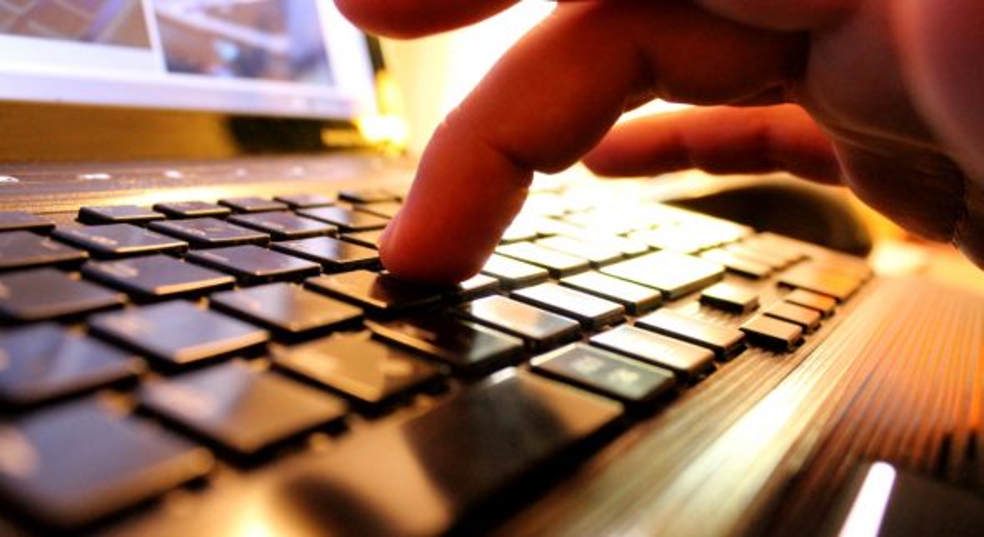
Input: Please tell me the depth of the black keyboard key near <240, 406> as seen from the camera. Give it in centimeters. Leave out the unit.
Output: 9.7
Input: Give me the direct distance from the spot at pixel <326, 426> to the black keyboard key near <240, 406>. Give it in centimeters. Leave out the unit.
Output: 0.8
Input: What distance is the spot at pixel <202, 446> from the camera at (centimeters)? Leave out the unit.
Output: 9.3
Input: How far away from the viewer does the spot at pixel <326, 426> sit (centimeters)? Leave out the unit.
Output: 10.0
Input: what depth is the spot at pixel <4, 376> at
Give it in centimeters. Leave out the unit.
Output: 9.3
